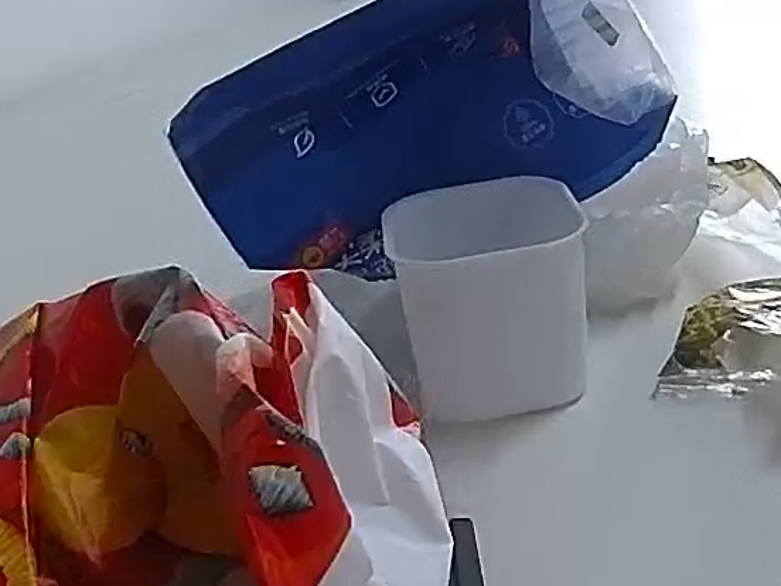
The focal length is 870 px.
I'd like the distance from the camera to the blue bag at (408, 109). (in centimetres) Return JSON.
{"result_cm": 29}
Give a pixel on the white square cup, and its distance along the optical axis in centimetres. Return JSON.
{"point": [484, 297], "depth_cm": 25}
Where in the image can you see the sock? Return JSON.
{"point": null}
